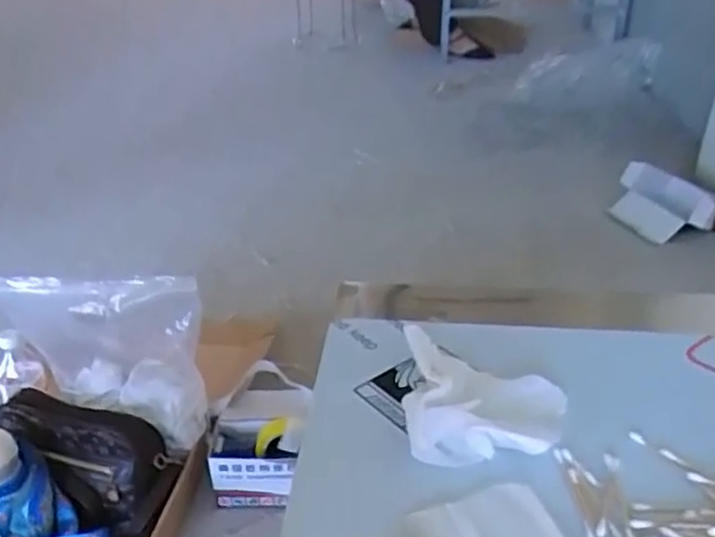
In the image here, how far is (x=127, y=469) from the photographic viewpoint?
3.003 ft

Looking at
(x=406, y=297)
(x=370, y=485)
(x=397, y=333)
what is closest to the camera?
(x=370, y=485)

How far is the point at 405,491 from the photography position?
45.1 centimetres

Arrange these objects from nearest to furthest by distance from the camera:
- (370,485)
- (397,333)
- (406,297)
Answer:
(370,485) < (397,333) < (406,297)

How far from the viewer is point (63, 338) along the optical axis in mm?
957

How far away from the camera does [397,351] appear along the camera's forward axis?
1.862 ft

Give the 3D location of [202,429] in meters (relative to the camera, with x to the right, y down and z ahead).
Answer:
(-0.230, 0.238, 1.022)

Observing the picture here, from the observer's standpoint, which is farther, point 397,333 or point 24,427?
point 24,427

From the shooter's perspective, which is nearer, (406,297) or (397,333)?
(397,333)

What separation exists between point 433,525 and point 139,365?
67.2cm

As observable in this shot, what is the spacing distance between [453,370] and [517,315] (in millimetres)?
139

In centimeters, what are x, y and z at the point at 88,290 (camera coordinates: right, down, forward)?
(-34.4, 2.8, 87.4)

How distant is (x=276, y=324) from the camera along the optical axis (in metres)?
1.360

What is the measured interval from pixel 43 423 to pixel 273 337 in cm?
49.8

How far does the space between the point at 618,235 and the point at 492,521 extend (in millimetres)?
1440

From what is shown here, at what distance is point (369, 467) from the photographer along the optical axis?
47.4 centimetres

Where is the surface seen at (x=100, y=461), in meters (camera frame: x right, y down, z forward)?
(-0.345, 0.259, 0.917)

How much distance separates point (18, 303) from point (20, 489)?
24.2cm

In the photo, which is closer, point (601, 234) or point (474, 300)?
point (474, 300)

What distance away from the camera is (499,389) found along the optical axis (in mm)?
528

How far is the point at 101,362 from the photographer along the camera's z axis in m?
1.028

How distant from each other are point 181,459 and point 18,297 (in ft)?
1.038

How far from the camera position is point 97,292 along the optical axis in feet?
2.865
